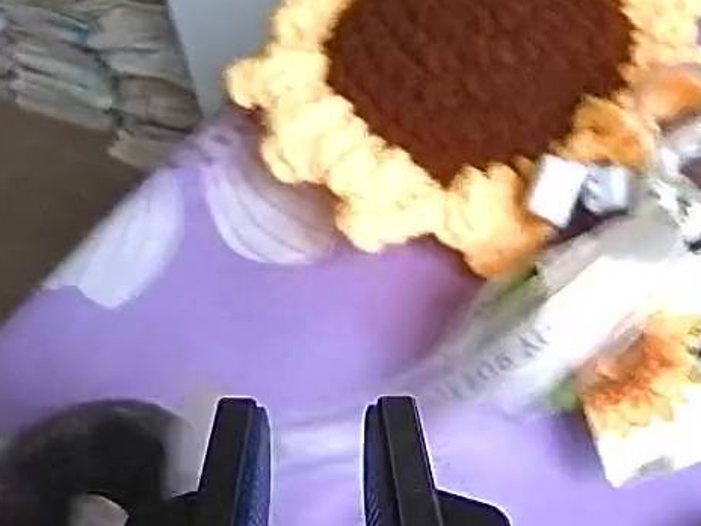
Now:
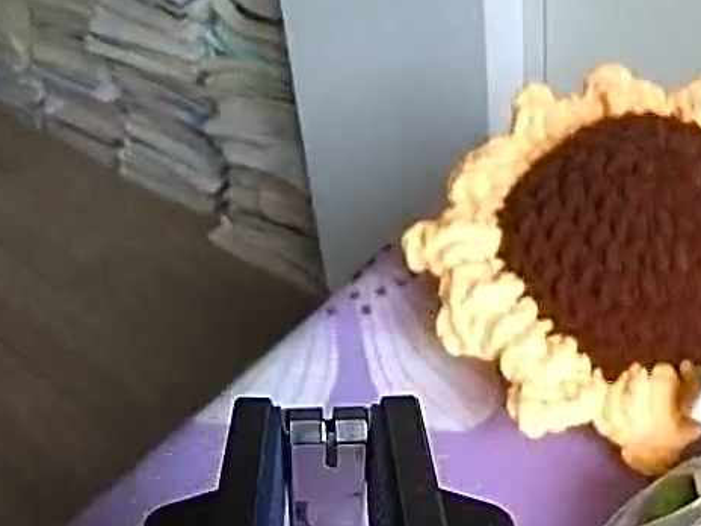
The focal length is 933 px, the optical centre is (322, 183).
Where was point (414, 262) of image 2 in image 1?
[241, 98]
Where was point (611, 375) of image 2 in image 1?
[446, 182]
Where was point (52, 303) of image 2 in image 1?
out of view
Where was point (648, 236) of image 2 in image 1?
[467, 35]
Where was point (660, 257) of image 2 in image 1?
[482, 54]
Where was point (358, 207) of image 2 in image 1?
hidden
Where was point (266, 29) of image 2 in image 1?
out of view
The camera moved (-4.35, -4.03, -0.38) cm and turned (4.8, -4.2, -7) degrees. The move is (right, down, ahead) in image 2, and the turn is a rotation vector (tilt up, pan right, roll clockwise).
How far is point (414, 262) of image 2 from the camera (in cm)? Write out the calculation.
Same point in image 1: (241, 98)
Lens distortion: small
Without the rotation = (241, 98) rotated by (-4.8, 4.2, 7) degrees = (316, 171)
Parallax in x = 316 - 414 = -98 px
Pixels from centre = 316 - 322 = -6 px
Depth = (focal length * move right - pixels from centre * move ahead) / parallax = (933 * (-4.35) - (-6) * (-0.38)) / (-98) = (-4058.55 - 2.28) / (-98) = -4060.83 / (-98) = 41.4 cm
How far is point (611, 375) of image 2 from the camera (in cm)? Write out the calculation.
Same point in image 1: (446, 182)
Lens distortion: too large to triangulate
Estimated depth ~ 36.0 cm
